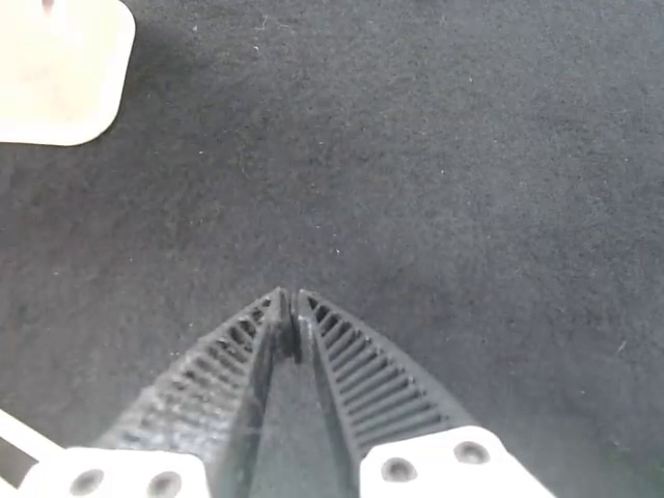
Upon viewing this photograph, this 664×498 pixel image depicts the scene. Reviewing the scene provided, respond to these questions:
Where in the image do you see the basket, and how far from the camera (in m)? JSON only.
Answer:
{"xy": [57, 73], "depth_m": 0.187}

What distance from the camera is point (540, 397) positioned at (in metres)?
0.16

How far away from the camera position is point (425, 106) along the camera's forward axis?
7.40 inches

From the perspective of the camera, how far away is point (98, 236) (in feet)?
0.58

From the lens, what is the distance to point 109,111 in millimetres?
187

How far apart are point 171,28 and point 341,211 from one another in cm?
10.9

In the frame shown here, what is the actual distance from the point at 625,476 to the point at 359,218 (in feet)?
0.40

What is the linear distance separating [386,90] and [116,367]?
145 mm

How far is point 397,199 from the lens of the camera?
0.18 metres

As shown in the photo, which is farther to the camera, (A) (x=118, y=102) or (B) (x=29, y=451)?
(A) (x=118, y=102)

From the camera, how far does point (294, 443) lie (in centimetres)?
15.5

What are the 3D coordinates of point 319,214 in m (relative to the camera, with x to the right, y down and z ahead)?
(-0.003, -0.011, 0.177)

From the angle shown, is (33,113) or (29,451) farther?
(33,113)

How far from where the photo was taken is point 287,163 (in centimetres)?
18.2

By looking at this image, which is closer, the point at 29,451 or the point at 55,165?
the point at 29,451

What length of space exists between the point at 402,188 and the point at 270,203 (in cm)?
5.0

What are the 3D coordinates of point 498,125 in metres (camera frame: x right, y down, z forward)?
(0.067, -0.046, 0.185)

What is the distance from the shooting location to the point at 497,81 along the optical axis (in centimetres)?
19.0
